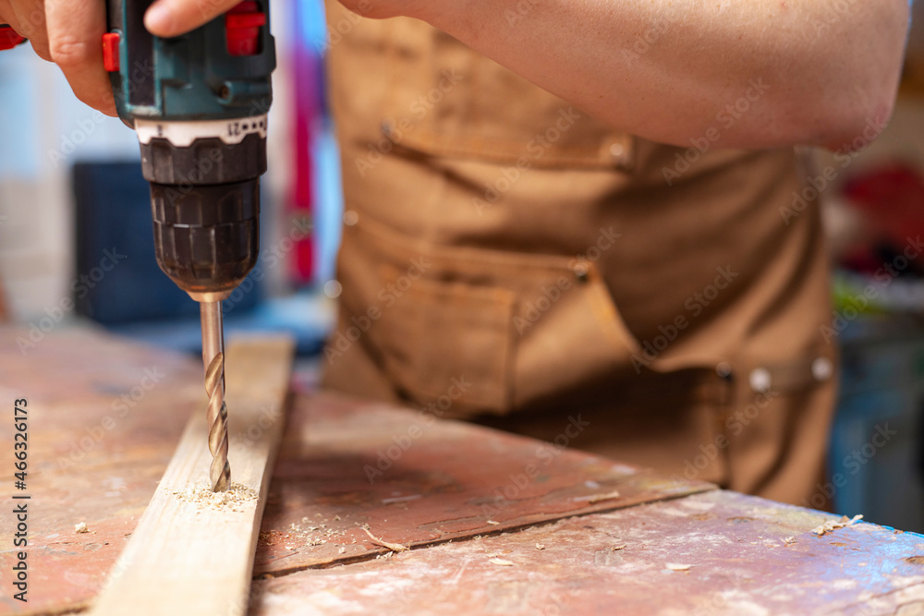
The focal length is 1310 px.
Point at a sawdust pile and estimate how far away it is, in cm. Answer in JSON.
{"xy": [219, 499], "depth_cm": 55.7}
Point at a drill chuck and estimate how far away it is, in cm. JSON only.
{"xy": [204, 201], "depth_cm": 53.8}
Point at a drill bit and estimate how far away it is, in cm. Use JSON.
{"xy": [215, 393], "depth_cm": 56.6}
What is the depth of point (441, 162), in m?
0.785
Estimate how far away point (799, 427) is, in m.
0.803
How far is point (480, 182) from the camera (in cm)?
76.6
